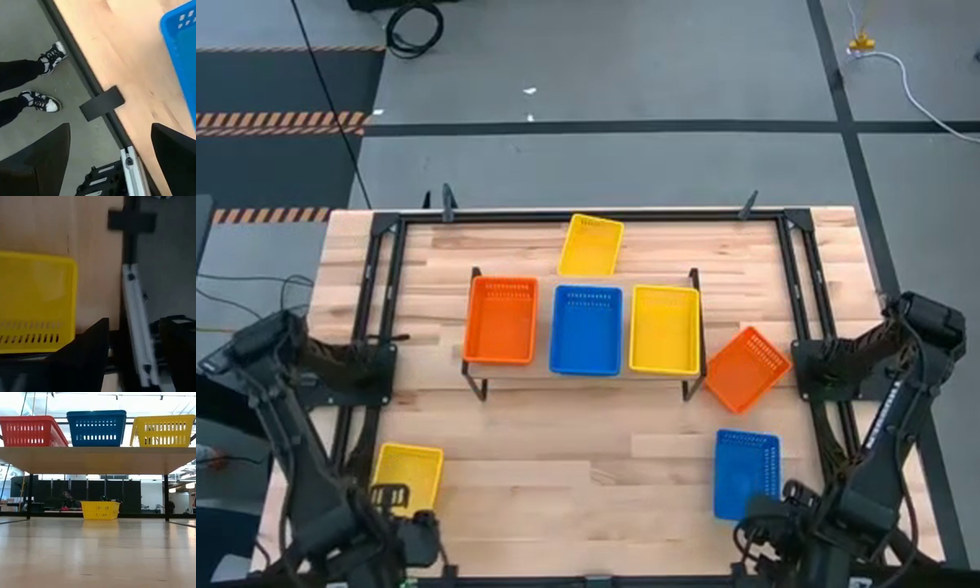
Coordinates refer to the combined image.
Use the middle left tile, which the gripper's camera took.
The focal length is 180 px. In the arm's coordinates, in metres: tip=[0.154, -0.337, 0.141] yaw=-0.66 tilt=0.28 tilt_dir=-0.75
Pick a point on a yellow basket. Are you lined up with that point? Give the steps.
Yellow basket: at (5, 299)
Where the gripper would land: (99, 271)
Gap right in the picture ~ -0.122 m
Gap up in the picture ~ -0.027 m
Picture right, in the arm's axes = (cos(yaw), sin(yaw)) = (cos(-0.66), sin(-0.66)) = (0.790, -0.613)
Picture up, in the arm's axes = (-sin(yaw), cos(yaw)) = (0.613, 0.790)
Move = gap right * picture right + gap up * picture up = -0.122 * (0.790, -0.613) + (-0.027) * (0.613, 0.790) = (-0.113, 0.053) m
New position = tip + move = (0.154, -0.337) + (-0.113, 0.053) = (0.041, -0.284) m
Distance to move = sqrt((-0.113)**2 + 0.053**2) = 0.125 m
Lined up (within 0.02 m)? 0.125 >= 0.02, so no
